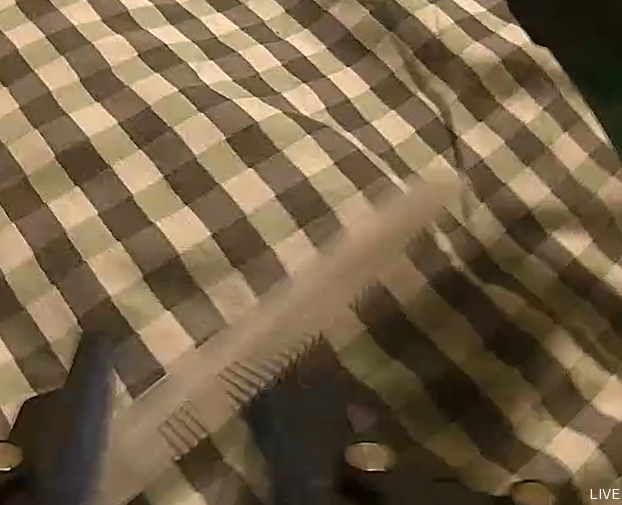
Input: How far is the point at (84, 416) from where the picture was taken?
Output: about 8.7 centimeters
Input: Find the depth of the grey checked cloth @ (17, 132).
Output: about 12.3 centimeters
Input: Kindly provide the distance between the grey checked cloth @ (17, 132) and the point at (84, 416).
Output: about 7.7 centimeters
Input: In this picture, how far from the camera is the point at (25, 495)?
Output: about 7.0 centimeters
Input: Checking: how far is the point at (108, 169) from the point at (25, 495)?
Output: about 7.8 centimeters
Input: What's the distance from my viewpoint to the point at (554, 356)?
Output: about 12.3 centimeters
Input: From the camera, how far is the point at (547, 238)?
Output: about 14.0 centimeters
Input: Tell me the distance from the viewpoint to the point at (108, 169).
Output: about 12.4 centimeters
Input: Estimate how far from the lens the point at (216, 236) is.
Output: about 12.1 centimeters
